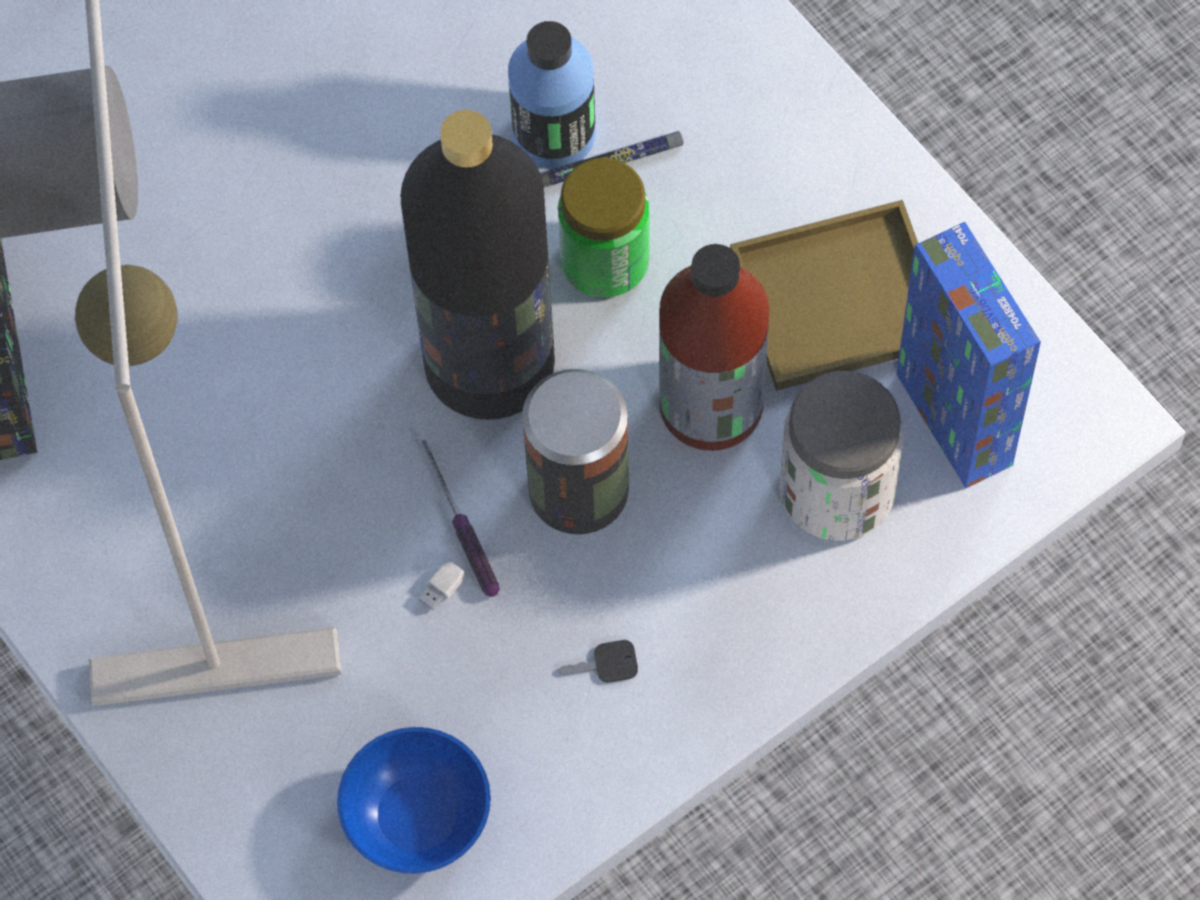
Tell me if the bottle at (552,96) is nearer to the camera than 3 metres. Answer in JSON. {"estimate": true}
Estimate how far the can at (576,451) lies from the bottle at (552,96) in the physical scene. Give it in m. Answer in JSON. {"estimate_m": 0.27}
Where along the depth axis is the tray at (833,291), counting from the camera in m? Answer in JSON. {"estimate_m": 2.36}
Say the depth of the can at (576,451). Give it in m. Answer in JSON. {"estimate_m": 2.19}
please estimate depth for the jar at (841,455)
Give it in m. Answer in JSON. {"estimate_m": 2.19}
Quick check: how far is the point at (222,691) from the point at (683,386) in m? Answer in JSON. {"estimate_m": 0.36}
Depth check: which is nearer the camera, the point at (1114,764) or the point at (222,691)? Answer in JSON. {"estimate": "point at (222,691)"}
